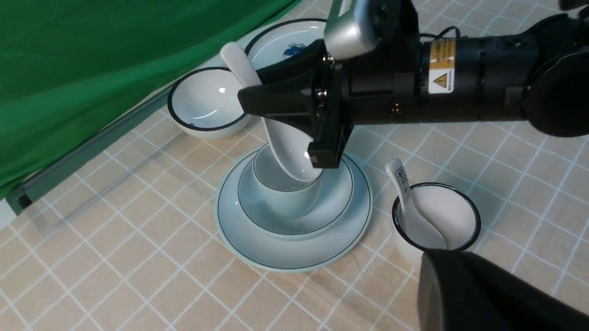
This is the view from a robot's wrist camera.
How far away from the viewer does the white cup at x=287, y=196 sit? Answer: around 40.3 cm
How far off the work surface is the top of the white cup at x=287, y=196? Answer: around 9.1 cm
